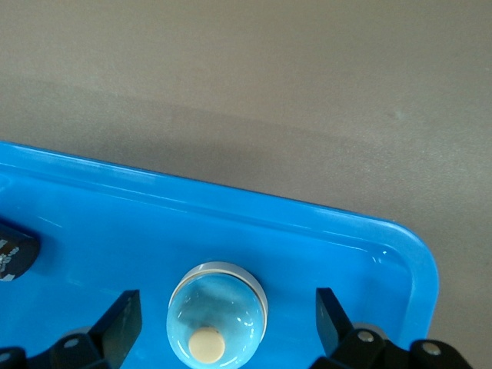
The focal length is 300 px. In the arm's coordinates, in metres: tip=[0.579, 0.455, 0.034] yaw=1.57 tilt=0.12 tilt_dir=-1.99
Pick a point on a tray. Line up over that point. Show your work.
Tray: at (118, 228)
Spot straight below the gripper: (231, 286)
Gap right in the picture: about -0.081 m
Gap up in the picture: about 0.029 m
Picture right, in the arm's axes = (cos(yaw), sin(yaw)) = (cos(1.57), sin(1.57)) = (0.001, 1.000)
Picture up, in the arm's axes = (-sin(yaw), cos(yaw)) = (-1.000, 0.001)
Move = gap right * picture right + gap up * picture up = -0.081 * (0.001, 1.000) + 0.029 * (-1.000, 0.001) = (-0.029, -0.081) m
Goal = tip + move = (0.579, 0.455) + (-0.029, -0.081) = (0.550, 0.374) m
Distance to move = sqrt((-0.029)^2 + (-0.081)^2) = 0.086 m
Already lined up (within 0.02 m)? 0.086 >= 0.02, so no
